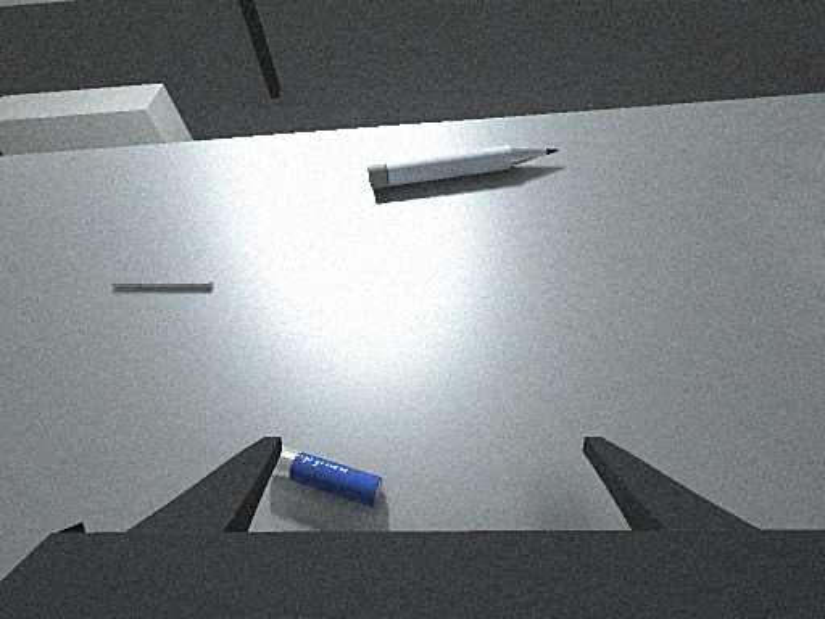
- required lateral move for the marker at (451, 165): right
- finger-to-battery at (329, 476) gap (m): 0.044
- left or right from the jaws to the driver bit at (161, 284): left
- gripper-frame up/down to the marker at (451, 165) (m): up: 0.095
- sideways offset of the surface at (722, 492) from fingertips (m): right: 0.105
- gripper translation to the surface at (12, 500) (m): left: 0.163, down: 0.038 and forward: 0.020
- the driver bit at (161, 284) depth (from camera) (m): 0.214
